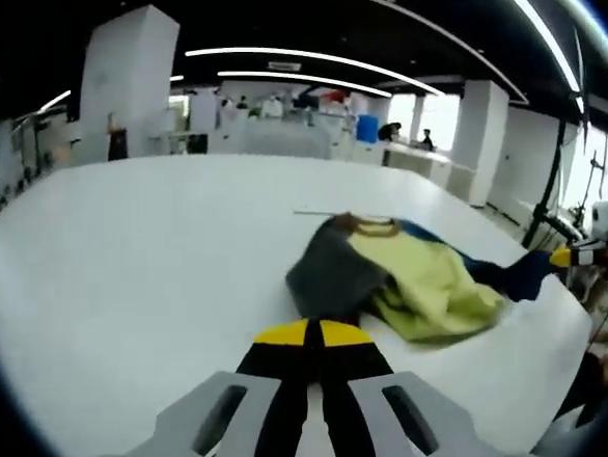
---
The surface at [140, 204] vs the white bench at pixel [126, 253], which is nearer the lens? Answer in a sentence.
The white bench at pixel [126, 253] is the nearer one.
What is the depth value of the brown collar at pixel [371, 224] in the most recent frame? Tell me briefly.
Looks like 45.0 cm.
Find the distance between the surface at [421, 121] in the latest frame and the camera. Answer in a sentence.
It's about 475.0 cm away.
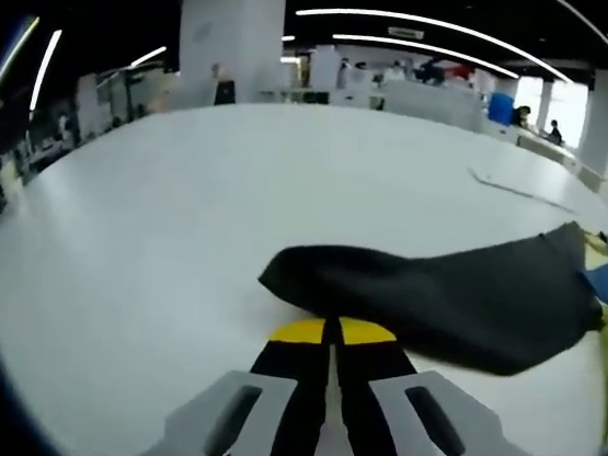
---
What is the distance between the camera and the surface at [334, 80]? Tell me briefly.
Maybe 195.3 cm.
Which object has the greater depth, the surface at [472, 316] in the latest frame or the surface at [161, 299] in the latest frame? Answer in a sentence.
The more distant is the surface at [161, 299] in the latest frame.
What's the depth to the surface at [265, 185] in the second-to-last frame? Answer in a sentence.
It's about 61.4 cm away.
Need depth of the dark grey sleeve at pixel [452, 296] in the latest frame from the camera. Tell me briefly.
Depth: 13.0 cm.
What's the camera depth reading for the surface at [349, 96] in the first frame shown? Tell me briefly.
Approximately 526.1 cm.
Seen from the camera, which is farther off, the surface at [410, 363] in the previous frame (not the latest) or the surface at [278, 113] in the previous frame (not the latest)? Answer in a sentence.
The surface at [278, 113] in the previous frame (not the latest) is further.
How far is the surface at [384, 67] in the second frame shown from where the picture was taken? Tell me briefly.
About 484.4 cm from the camera.
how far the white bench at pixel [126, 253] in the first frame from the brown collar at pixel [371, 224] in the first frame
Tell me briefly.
Somewhere around 48.3 cm.
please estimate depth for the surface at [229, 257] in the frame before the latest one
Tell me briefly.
32.5 cm from the camera.
